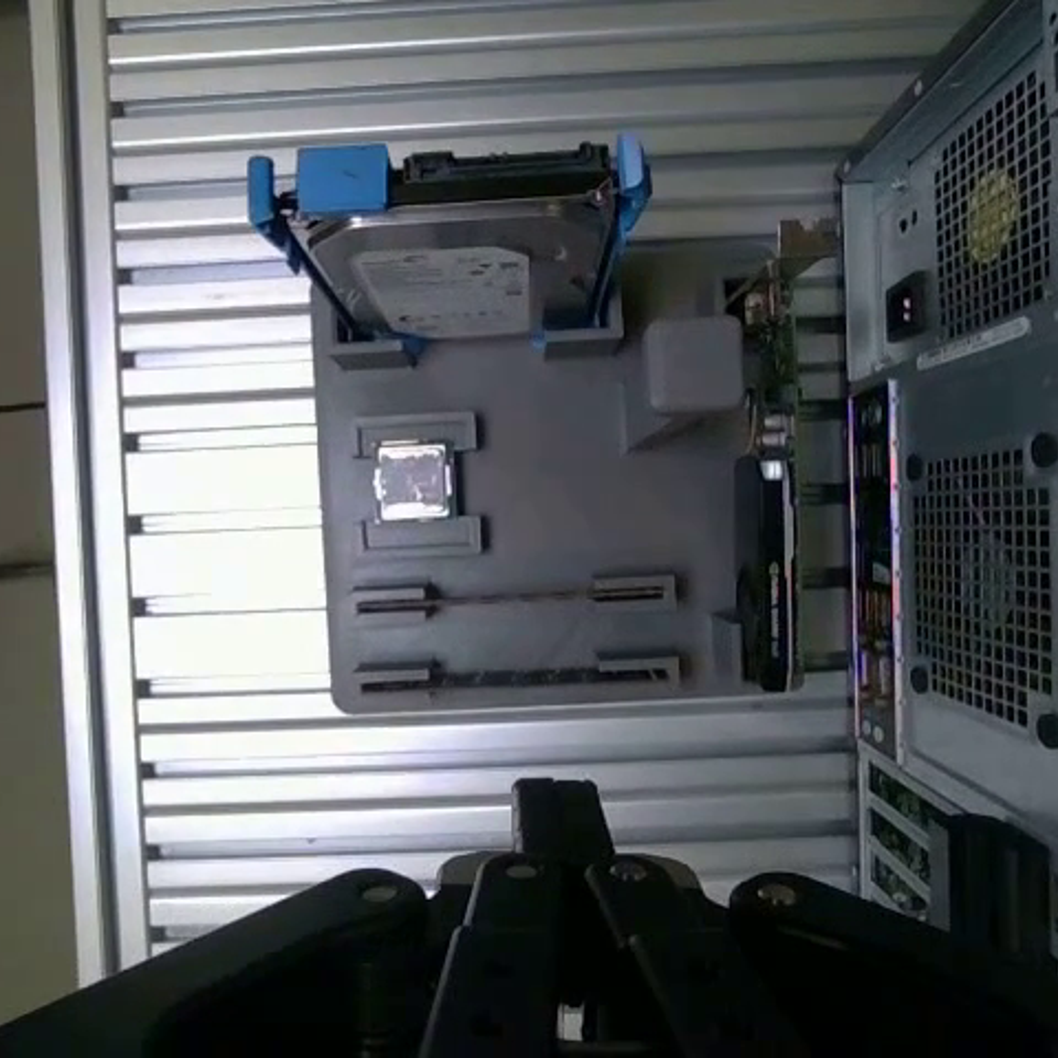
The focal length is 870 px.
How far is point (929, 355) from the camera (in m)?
0.318
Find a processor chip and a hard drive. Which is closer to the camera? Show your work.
Processor chip: at (415, 477), depth ≈ 39.2 cm
Hard drive: at (452, 274), depth ≈ 30.8 cm
Compare the depths: 30.8 < 39.2
Answer: hard drive
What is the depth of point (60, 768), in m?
1.254
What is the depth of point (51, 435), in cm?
41.1
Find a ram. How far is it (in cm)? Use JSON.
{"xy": [516, 671], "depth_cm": 40.2}
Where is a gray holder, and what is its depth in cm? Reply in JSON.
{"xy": [538, 497], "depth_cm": 40.1}
